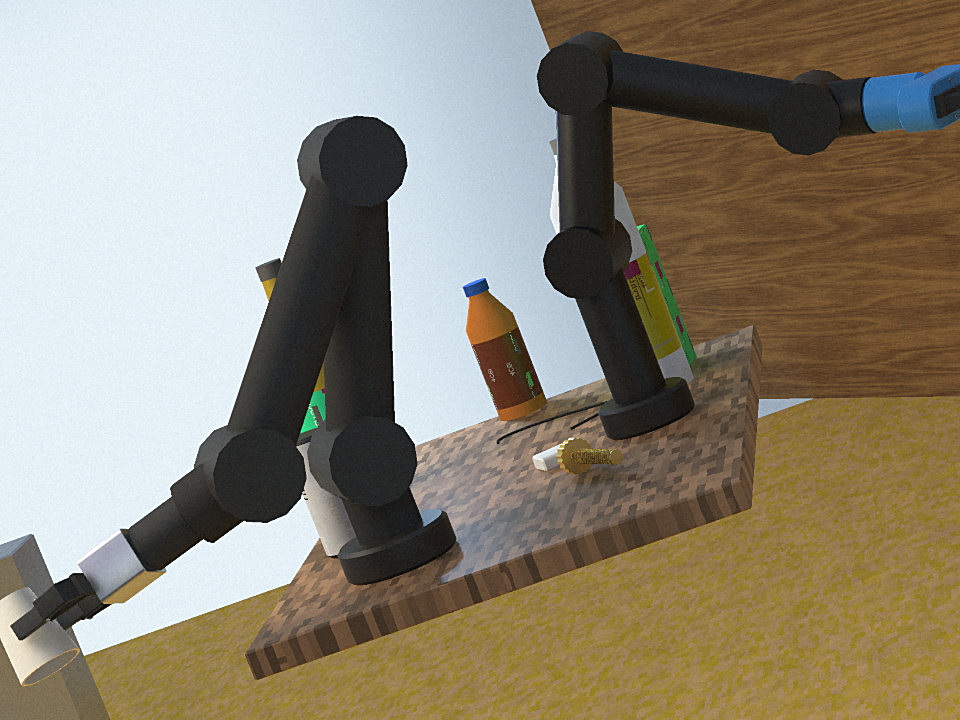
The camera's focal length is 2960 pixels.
| depth of the spot at pixel [294, 384] | 2.8 meters |
| the spot at pixel [485, 311] distance to camera | 3.6 meters |
| the bottle at [501, 354] depth from viewpoint | 3.6 meters |
